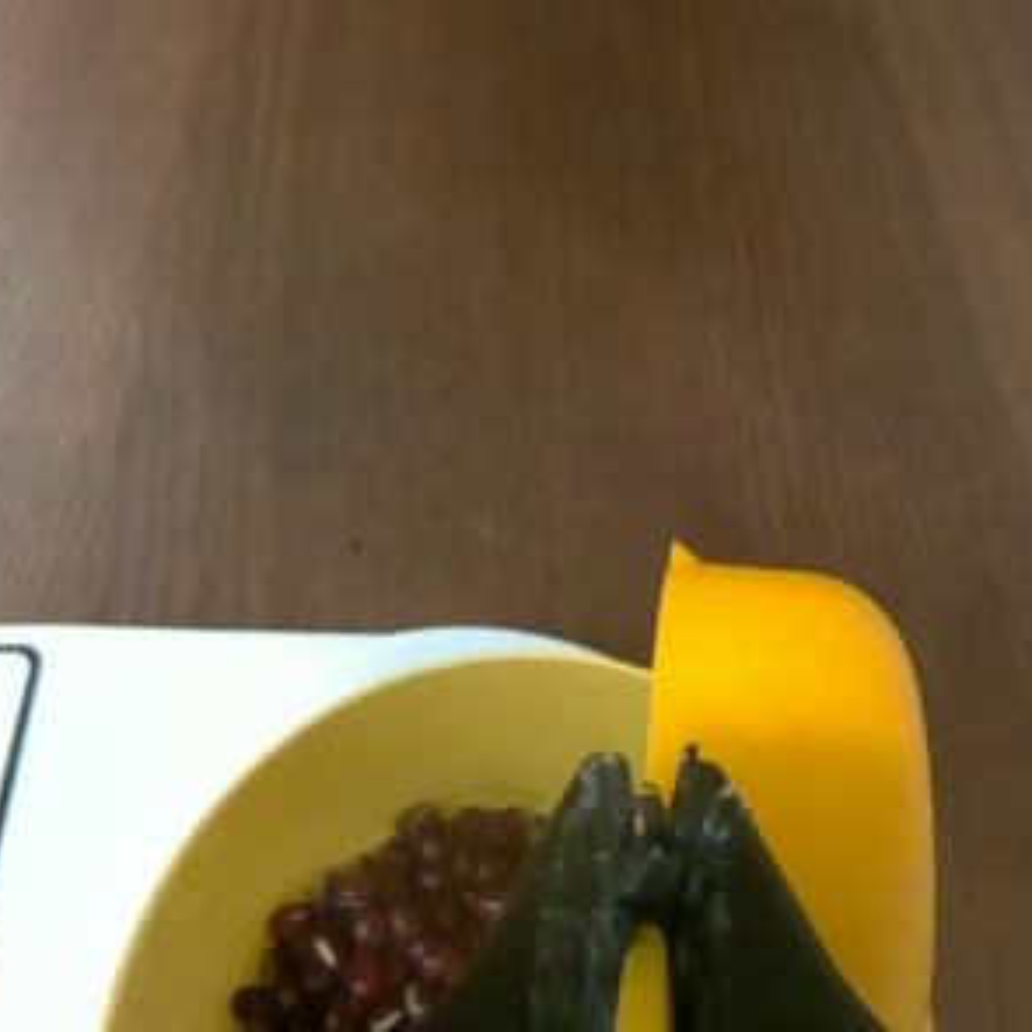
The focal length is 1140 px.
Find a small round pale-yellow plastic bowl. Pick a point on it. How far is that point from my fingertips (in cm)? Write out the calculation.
Where the fingertips would meet: at (662, 818), depth ~ 9.5 cm
Small round pale-yellow plastic bowl: at (477, 732), depth ~ 20.0 cm
Ahead = object depth - fingertip depth = 20.0 - 9.5 = 10.5 cm
Right of the fingertips ~ -3.3 cm
Down from the fingertips ~ 2.4 cm
Straight-line distance = sqrt(ahead**2 + right**2 + down**2) = sqrt(10.5**2 + (-3.3)**2 + 2.4**2) = 11.3 cm
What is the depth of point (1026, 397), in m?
0.399
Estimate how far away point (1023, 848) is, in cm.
29.3
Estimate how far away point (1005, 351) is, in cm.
41.1
